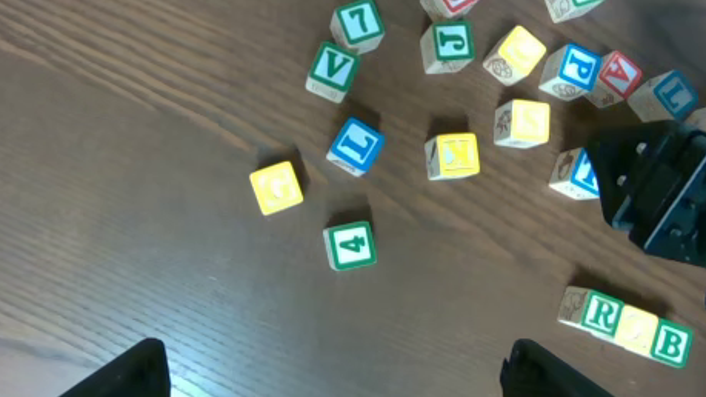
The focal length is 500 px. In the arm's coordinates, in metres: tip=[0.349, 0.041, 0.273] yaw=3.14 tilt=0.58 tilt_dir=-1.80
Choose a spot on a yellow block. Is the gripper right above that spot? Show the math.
Yellow block: at (639, 322)
Where the gripper would land: (275, 277)
Offset right in the image: about 0.271 m
Offset up in the image: about -0.032 m
Image right, in the arm's axes = (cos(yaw), sin(yaw)) = (cos(3.14), sin(3.14)) = (-1.000, 0.002)
Image up, in the arm's axes = (-sin(yaw), cos(yaw)) = (-0.002, -1.000)
Move = offset right * image right + offset up * image up = 0.271 * (-1.000, 0.002) + (-0.032) * (-0.002, -1.000) = (-0.271, 0.033) m
New position = tip + move = (0.349, 0.041) + (-0.271, 0.033) = (0.078, 0.074) m
Length of the move = sqrt((-0.271)^2 + 0.033^2) = 0.273 m
Lined up (within 0.02 m)? 0.273 >= 0.02, so no
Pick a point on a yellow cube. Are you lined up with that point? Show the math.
Yellow cube: at (273, 180)
Where the gripper would land: (275, 277)
Offset right in the image: about -0.004 m
Offset up in the image: about 0.069 m
Image right, in the arm's axes = (cos(yaw), sin(yaw)) = (cos(3.14), sin(3.14)) = (-1.000, 0.002)
Image up, in the arm's axes = (-sin(yaw), cos(yaw)) = (-0.002, -1.000)
Move = offset right * image right + offset up * image up = -0.004 * (-1.000, 0.002) + 0.069 * (-0.002, -1.000) = (0.004, -0.069) m
New position = tip + move = (0.349, 0.041) + (0.004, -0.069) = (0.353, -0.028) m
Length of the move = sqrt(0.004^2 + (-0.069)^2) = 0.069 m
Lined up (within 0.02 m)? 0.069 >= 0.02, so no
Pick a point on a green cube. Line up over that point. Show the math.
Green cube: at (351, 251)
Where the gripper would land: (275, 277)
Offset right in the image: about 0.051 m
Offset up in the image: about 0.020 m
Image right, in the arm's axes = (cos(yaw), sin(yaw)) = (cos(3.14), sin(3.14)) = (-1.000, 0.002)
Image up, in the arm's axes = (-sin(yaw), cos(yaw)) = (-0.002, -1.000)
Move = offset right * image right + offset up * image up = 0.051 * (-1.000, 0.002) + 0.020 * (-0.002, -1.000) = (-0.051, -0.020) m
New position = tip + move = (0.349, 0.041) + (-0.051, -0.020) = (0.298, 0.021) m
Length of the move = sqrt((-0.051)^2 + (-0.020)^2) = 0.055 m
Already lined up (within 0.02 m)? 0.055 >= 0.02, so no
